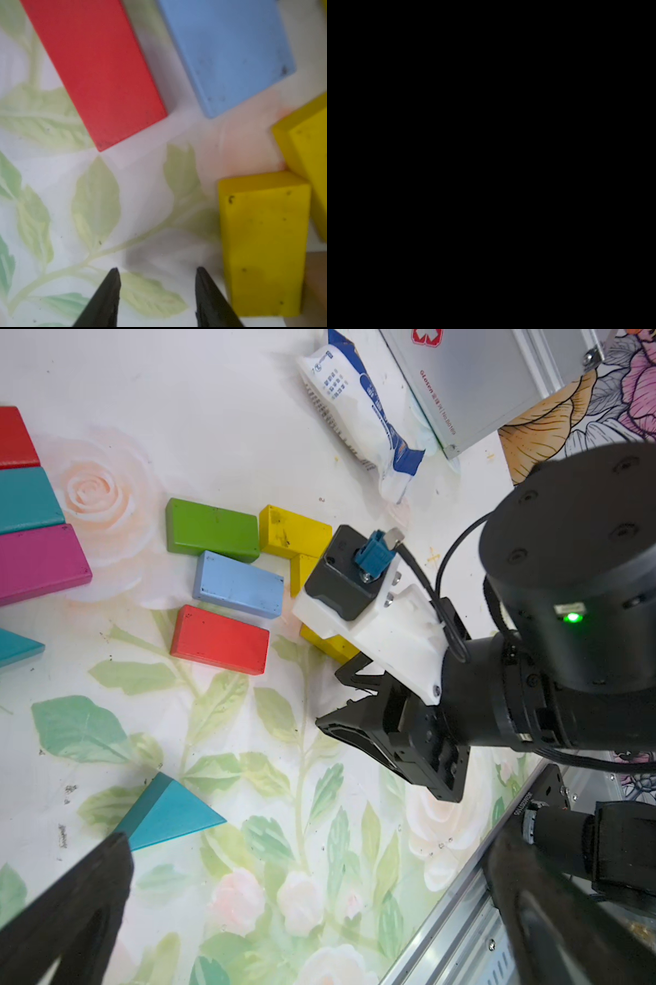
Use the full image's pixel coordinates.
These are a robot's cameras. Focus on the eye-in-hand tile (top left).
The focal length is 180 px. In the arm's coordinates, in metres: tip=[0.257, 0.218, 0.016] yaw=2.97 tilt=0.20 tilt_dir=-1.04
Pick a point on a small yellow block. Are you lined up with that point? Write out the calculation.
Small yellow block: pixel (264, 243)
Going straight down, the gripper lands at: (160, 261)
Gap right in the image ≈ 0.044 m
Gap up in the image ≈ 0.030 m
Image right, in the arm's axes = (cos(yaw), sin(yaw)) = (cos(2.97), sin(2.97)) = (-0.985, 0.171)
Image up, in the arm's axes = (-sin(yaw), cos(yaw)) = (-0.171, -0.985)
Move = gap right · image right + gap up · image up = 0.044 · (-0.985, 0.171) + 0.030 · (-0.171, -0.985) = (-0.048, -0.022) m
Goal = tip + move = (0.257, 0.218) + (-0.048, -0.022) = (0.209, 0.196) m
Length of the move = √((-0.048)² + (-0.022)²) = 0.053 m
Lined up (within 0.02 m)? 0.053 ≥ 0.02, so no
